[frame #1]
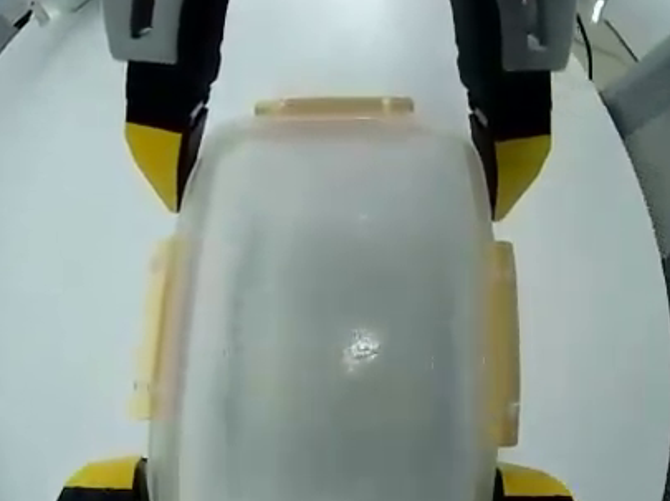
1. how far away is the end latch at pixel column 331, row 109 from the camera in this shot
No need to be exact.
0.14m.
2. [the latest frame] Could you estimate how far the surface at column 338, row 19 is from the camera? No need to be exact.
0.27m.
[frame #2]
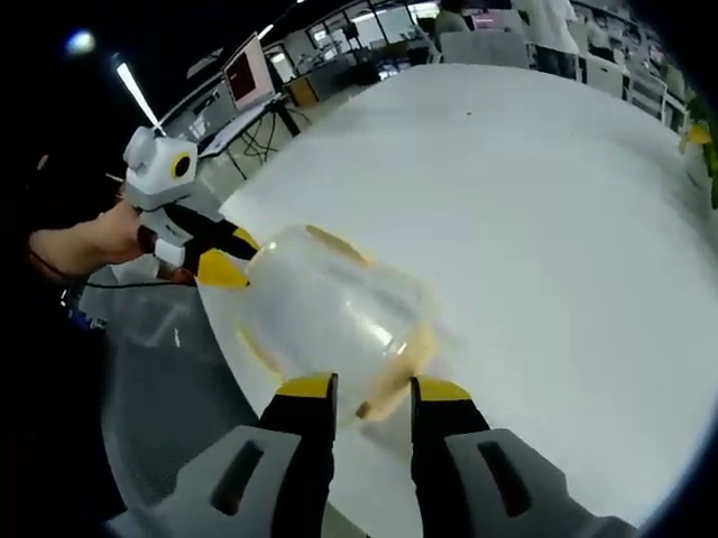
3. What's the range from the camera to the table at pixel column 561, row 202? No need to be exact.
0.21m.
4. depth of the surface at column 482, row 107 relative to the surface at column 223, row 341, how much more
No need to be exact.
0.09m.
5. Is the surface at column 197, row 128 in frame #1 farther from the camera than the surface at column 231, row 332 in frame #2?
No.
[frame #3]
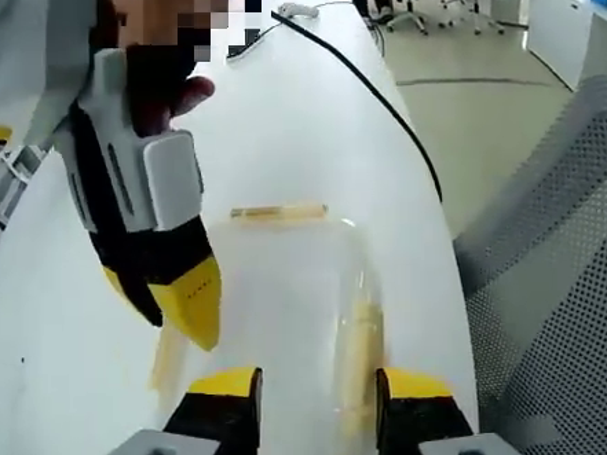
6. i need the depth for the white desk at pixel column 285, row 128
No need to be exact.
0.35m.
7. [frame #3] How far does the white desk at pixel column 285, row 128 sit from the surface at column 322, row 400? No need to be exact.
0.30m.
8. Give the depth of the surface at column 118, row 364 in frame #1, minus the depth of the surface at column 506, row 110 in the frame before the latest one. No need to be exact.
-0.18m.
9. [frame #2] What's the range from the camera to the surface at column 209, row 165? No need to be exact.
3.13m.
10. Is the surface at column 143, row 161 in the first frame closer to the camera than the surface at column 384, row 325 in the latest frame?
Yes.
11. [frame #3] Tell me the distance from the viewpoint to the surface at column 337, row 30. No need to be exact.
0.53m.
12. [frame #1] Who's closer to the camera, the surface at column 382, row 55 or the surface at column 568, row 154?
The surface at column 568, row 154.
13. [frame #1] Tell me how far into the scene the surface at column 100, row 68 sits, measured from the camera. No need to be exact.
0.30m.
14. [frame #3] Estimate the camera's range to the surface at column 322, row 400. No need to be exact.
0.17m.
